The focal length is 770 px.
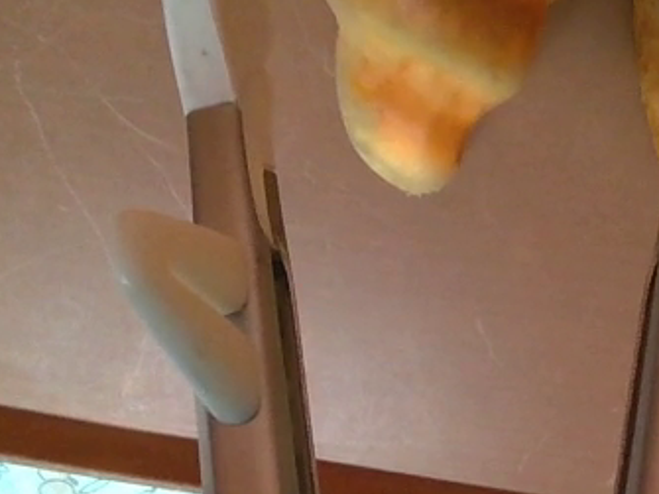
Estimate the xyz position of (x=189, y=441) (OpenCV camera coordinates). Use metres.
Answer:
(-0.038, 0.054, 0.216)

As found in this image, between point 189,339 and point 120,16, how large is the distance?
0.438 feet

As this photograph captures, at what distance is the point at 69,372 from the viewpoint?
0.21 metres

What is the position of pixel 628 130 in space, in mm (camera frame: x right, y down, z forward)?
(74, -29, 186)

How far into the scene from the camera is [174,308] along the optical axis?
0.08 metres

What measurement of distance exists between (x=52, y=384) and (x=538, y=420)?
5.22 inches

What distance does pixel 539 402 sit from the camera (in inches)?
8.09

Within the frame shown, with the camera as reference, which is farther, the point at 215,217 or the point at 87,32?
the point at 87,32

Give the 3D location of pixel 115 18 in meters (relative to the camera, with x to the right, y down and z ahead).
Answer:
(-0.048, -0.052, 0.191)

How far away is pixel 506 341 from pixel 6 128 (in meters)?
0.13

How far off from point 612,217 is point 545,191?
0.02 meters

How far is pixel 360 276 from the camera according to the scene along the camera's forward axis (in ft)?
0.66

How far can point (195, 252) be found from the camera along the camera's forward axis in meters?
0.08

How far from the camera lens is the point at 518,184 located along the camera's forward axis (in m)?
0.19

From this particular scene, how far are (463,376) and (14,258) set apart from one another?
4.69 inches

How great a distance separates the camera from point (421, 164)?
173 mm

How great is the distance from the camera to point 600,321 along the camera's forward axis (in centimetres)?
19.8

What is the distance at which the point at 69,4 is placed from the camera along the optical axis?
19.1cm

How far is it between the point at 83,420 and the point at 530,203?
5.28 inches

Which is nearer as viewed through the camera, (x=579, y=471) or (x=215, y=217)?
(x=215, y=217)

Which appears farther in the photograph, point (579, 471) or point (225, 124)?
point (579, 471)
